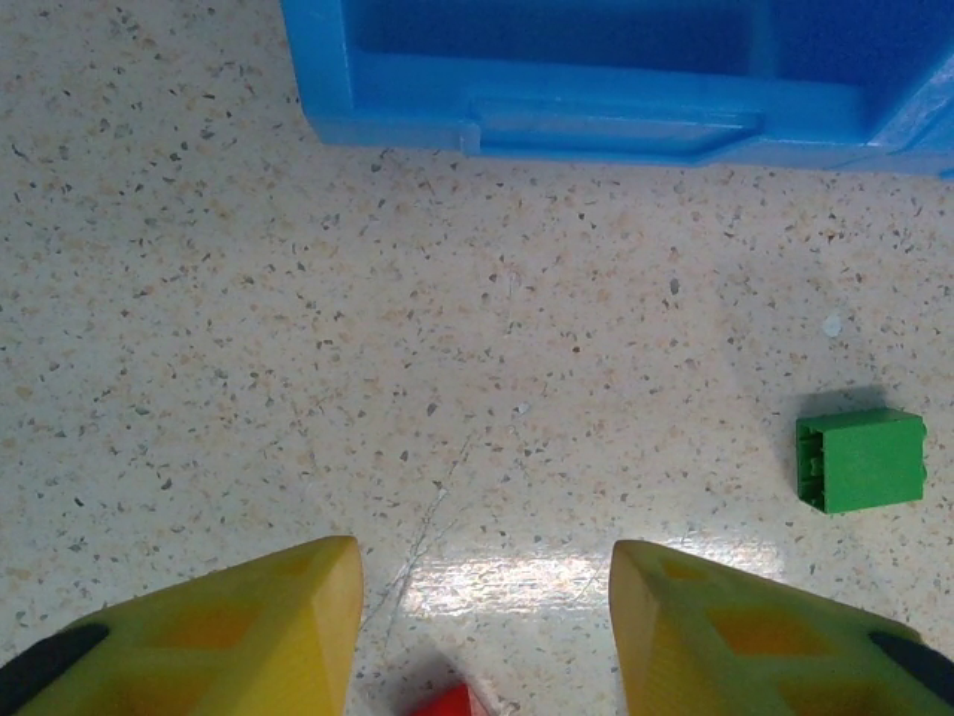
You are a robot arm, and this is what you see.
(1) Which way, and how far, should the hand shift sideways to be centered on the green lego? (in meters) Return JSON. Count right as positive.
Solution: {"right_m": 0.132}
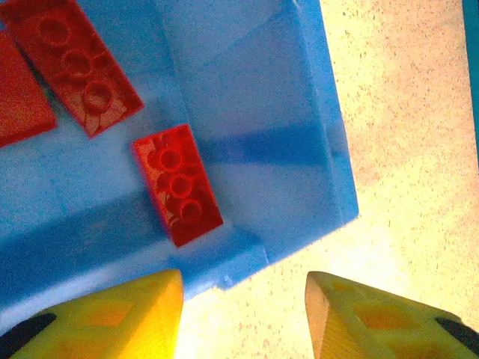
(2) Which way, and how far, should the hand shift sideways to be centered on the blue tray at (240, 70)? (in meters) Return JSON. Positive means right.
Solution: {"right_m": -0.002}
